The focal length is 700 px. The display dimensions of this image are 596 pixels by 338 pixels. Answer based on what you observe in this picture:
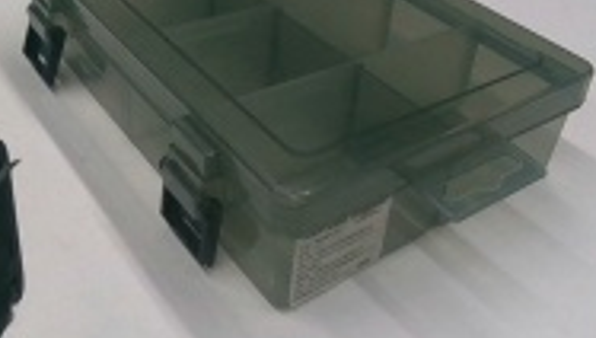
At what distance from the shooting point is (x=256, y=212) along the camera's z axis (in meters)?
0.188

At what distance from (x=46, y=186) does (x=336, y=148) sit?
10.6cm

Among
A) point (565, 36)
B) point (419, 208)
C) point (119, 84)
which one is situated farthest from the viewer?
point (565, 36)

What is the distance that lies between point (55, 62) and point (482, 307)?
184 millimetres

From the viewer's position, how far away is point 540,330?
0.209 meters

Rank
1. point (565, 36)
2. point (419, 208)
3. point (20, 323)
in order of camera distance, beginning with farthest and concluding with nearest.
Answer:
point (565, 36)
point (419, 208)
point (20, 323)

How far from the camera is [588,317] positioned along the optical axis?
21.4 cm

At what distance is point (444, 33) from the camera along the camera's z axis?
0.261 meters

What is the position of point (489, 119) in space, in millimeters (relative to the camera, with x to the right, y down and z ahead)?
(58, -15, 211)

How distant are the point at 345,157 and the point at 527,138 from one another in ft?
0.258

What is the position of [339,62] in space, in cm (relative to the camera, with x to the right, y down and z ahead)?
(1.4, -3.7, 24.0)

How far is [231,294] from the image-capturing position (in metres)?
0.208

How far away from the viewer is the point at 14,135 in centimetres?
25.6

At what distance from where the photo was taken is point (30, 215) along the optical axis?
0.738 feet

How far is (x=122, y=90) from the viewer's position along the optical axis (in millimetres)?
244

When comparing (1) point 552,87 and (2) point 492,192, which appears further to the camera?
(1) point 552,87

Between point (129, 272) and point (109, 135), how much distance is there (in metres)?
0.070

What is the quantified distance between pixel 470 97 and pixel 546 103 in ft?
0.095

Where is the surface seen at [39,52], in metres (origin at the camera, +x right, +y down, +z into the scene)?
(-0.106, -0.048, 0.281)

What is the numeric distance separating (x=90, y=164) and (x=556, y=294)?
0.162m

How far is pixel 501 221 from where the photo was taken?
244mm

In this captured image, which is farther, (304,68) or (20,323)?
(304,68)

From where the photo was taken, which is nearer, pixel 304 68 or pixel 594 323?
pixel 594 323
